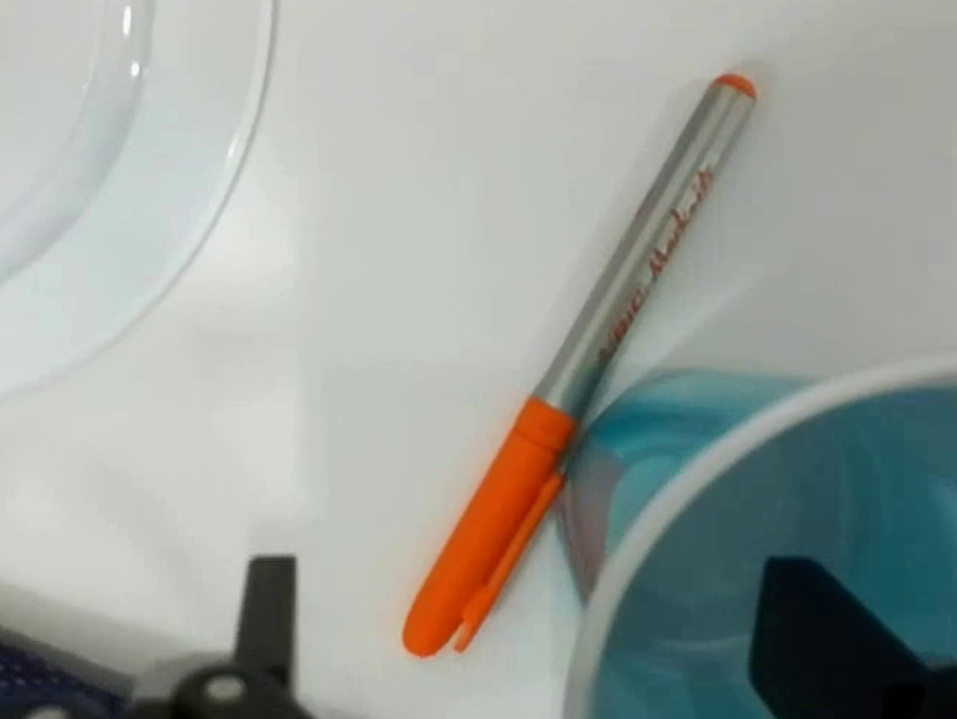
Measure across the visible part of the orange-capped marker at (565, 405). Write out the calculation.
Actual span ≈ 14.1 cm
Opposite edges: (423, 656), (751, 82)
Apparent span = sqrt((751 - 423)^2 + (656 - 82)^2) = 661 px
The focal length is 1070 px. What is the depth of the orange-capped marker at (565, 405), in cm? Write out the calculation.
Depth = focal length * actual span / apparent span = 1070 * 14.1 / 661 = 22.8 cm
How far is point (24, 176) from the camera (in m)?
0.230
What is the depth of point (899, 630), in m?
0.230
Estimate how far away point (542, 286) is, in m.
0.235
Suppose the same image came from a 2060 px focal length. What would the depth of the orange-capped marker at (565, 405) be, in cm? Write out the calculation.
Depth = focal length * actual span / apparent span = 2060 * 14.1 / 661 = 43.9 cm
